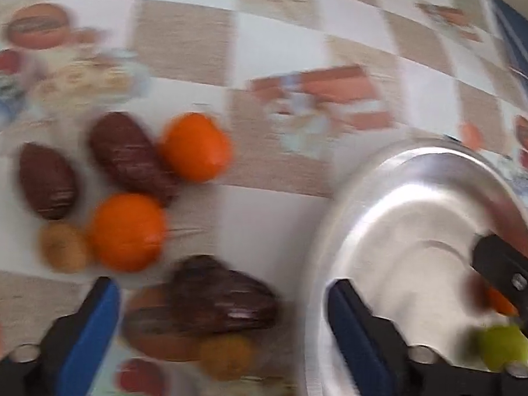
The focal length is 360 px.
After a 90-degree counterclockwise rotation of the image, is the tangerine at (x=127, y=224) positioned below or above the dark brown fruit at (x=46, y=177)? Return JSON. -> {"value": "above"}
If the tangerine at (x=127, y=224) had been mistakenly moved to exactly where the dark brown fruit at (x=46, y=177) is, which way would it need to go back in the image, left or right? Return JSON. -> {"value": "right"}
